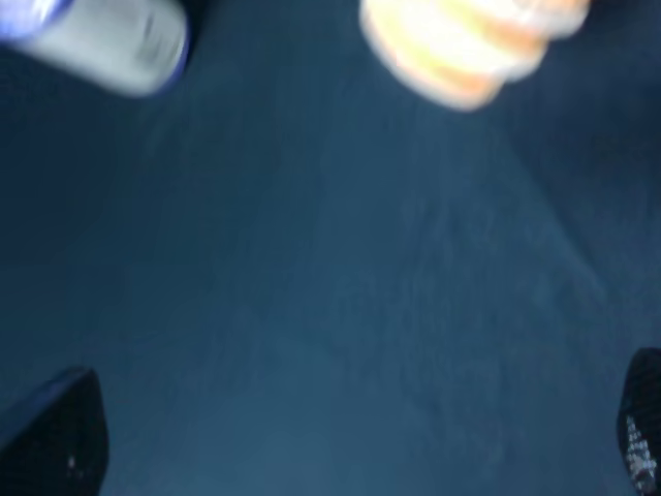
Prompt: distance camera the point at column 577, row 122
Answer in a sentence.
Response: Relative to the camera, the point at column 577, row 122 sits at a depth of 310 millimeters.

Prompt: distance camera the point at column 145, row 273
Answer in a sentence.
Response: Relative to the camera, the point at column 145, row 273 sits at a depth of 392 millimeters.

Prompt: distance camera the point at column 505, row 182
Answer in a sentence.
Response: Relative to the camera, the point at column 505, row 182 sits at a depth of 318 millimeters.

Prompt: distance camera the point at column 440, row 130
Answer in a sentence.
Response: Relative to the camera, the point at column 440, row 130 sits at a depth of 335 millimeters.

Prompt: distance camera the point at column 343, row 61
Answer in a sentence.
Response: Relative to the camera, the point at column 343, row 61 sits at a depth of 367 millimeters.

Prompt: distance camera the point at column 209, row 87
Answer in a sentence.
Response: Relative to the camera, the point at column 209, row 87 sits at a depth of 408 millimeters.

